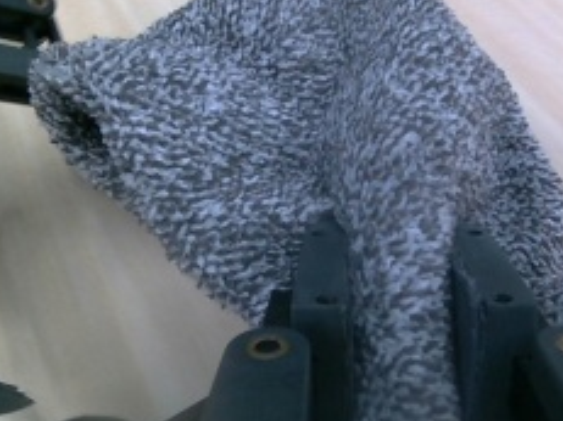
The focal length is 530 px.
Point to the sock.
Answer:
[344, 169]

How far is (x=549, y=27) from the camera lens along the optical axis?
0.215 m

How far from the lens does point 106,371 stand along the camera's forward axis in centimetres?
17.7

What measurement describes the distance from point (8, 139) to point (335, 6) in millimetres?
185

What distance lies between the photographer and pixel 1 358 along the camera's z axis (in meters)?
0.187

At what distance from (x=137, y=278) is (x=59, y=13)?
0.523 ft

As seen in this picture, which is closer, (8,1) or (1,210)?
(8,1)

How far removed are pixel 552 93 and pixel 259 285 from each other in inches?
6.63

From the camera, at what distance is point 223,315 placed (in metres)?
0.179

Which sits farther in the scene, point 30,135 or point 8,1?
point 30,135

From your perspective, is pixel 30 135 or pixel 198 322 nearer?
pixel 198 322

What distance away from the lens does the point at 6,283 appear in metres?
0.202

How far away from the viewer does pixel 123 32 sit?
263 millimetres

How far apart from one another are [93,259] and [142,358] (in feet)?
0.146

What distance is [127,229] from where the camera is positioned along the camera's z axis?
20.4cm

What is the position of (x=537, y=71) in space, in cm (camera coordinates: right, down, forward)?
(10.4, -5.6, 20.5)

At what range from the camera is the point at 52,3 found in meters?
0.178

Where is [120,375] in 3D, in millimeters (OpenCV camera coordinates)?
(-51, 53, 175)
